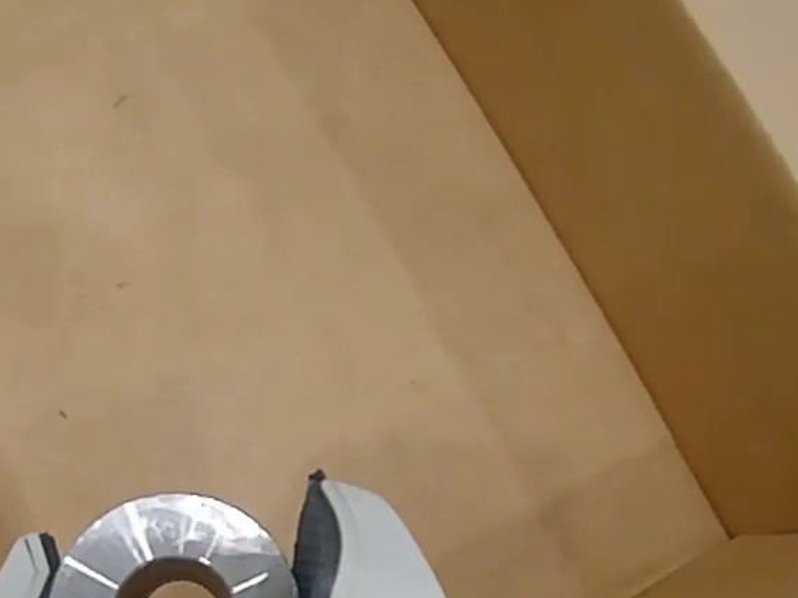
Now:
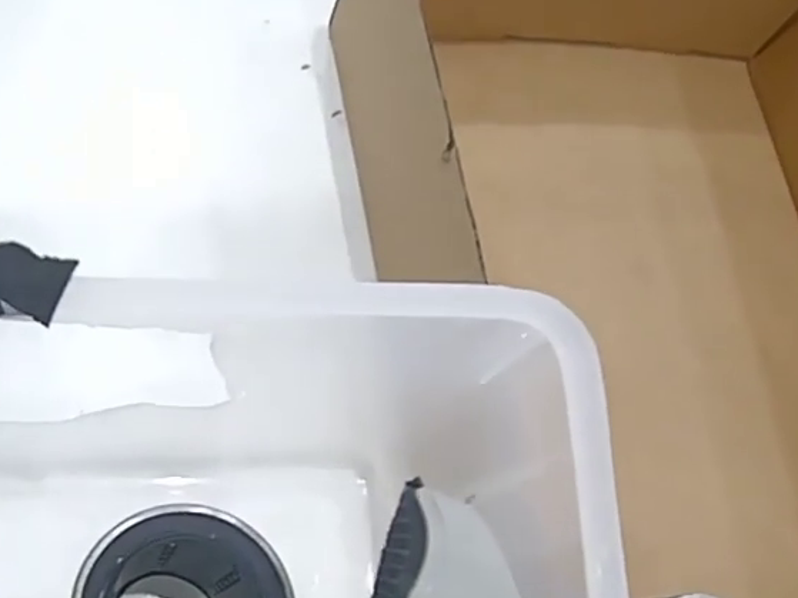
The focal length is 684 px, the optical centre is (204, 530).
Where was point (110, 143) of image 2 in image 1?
out of view
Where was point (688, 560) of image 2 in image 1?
[281, 448]
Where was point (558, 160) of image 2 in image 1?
out of view
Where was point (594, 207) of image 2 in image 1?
[46, 45]
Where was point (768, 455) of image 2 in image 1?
[370, 263]
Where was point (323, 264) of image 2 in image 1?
out of view
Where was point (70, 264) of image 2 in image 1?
out of view
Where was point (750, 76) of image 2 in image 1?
out of view
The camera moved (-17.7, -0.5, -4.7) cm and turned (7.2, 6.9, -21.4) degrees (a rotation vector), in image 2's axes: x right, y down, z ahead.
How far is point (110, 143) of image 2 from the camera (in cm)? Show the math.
Match in image 1: out of view, so can't triangulate
Depth by eye ≈ 24.9 cm
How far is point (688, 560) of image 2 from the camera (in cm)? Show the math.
Match in image 1: (281, 448)
Lens distortion: too large to triangulate
Depth by eye ≈ 24.3 cm
